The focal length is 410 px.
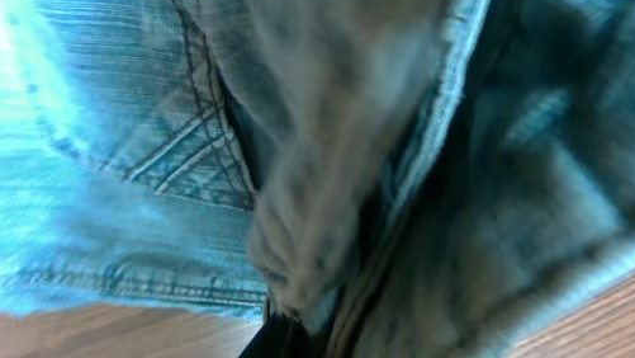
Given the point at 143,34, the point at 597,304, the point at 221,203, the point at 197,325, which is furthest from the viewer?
the point at 597,304

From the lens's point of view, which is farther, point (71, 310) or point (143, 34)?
point (71, 310)

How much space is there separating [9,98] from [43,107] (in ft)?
0.05

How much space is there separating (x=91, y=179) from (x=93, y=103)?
0.04m

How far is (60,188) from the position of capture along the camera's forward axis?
20.6 cm

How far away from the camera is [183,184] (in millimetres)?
211

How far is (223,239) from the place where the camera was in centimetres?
22.2

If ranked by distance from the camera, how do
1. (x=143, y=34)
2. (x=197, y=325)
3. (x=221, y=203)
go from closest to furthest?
(x=143, y=34) → (x=221, y=203) → (x=197, y=325)

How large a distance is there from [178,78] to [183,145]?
0.03m

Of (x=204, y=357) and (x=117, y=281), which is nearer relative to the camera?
(x=117, y=281)

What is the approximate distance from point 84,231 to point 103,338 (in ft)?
0.23

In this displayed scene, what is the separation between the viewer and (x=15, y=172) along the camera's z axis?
201 mm

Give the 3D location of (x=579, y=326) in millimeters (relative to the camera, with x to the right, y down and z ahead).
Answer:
(186, 105, 283)

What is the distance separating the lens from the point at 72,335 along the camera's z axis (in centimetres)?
23.6

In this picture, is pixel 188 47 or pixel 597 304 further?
pixel 597 304

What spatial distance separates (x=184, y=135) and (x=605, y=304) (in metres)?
0.30

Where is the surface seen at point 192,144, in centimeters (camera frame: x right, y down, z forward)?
(-6.1, -1.7, 20.5)

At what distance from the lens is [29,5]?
17.9 centimetres

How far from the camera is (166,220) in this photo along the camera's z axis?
0.711ft

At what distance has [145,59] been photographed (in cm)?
19.1

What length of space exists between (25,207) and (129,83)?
0.08 meters

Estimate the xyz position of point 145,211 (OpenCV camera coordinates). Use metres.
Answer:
(-0.088, 0.016, 0.214)

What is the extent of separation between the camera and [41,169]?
7.97 inches
